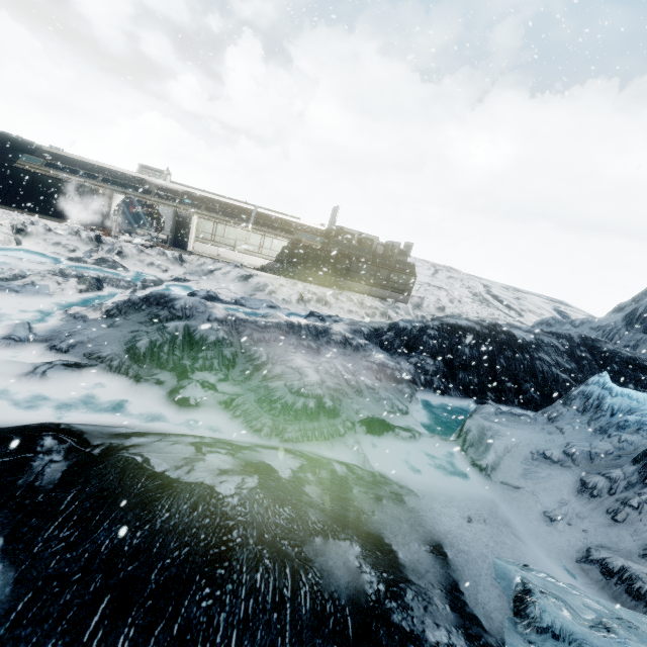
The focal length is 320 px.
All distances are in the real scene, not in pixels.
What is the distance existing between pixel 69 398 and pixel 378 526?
7.14 meters

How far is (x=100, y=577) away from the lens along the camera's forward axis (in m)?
3.45

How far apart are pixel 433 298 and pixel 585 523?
29.2 m

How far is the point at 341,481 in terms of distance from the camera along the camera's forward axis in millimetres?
6160

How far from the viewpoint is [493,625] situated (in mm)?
4551

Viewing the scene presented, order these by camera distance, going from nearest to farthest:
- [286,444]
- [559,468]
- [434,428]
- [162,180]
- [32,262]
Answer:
1. [286,444]
2. [559,468]
3. [434,428]
4. [32,262]
5. [162,180]

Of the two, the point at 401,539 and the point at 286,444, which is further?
the point at 286,444

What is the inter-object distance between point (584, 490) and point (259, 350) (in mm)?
9120

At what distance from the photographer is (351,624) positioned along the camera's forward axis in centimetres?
377

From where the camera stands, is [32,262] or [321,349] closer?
[321,349]

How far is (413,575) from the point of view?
471 centimetres

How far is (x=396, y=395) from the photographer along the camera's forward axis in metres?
11.6

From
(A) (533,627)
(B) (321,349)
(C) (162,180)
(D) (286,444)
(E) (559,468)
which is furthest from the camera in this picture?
(C) (162,180)

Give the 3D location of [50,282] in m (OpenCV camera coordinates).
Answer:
(-10.85, -1.62, 12.84)

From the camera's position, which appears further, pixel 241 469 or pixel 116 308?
pixel 116 308

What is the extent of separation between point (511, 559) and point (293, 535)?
4531 millimetres

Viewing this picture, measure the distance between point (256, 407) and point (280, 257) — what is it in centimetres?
1902

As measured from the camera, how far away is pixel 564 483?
7.82 metres

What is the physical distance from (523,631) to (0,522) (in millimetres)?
6904

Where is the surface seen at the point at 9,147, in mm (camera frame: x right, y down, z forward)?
(-22378, -12576, 23062)

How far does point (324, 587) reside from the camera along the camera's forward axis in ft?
12.9

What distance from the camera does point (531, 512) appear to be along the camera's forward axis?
7379mm

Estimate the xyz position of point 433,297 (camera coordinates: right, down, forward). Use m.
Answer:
(11.85, -2.78, 34.94)
